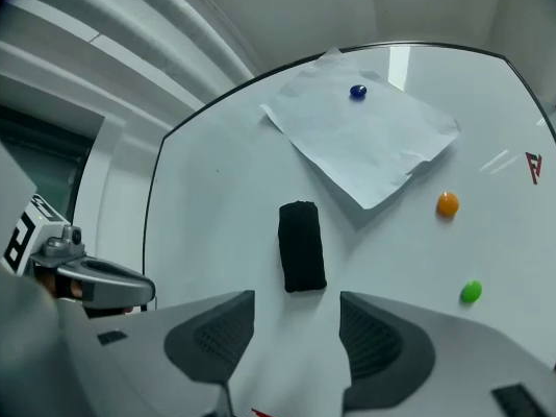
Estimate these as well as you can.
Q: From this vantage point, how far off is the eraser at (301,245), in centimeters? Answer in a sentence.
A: The depth of the eraser at (301,245) is 18.7 centimeters.
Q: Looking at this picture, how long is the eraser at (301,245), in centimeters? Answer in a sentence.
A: The overall length of the eraser at (301,245) works out to 11.0 centimeters.
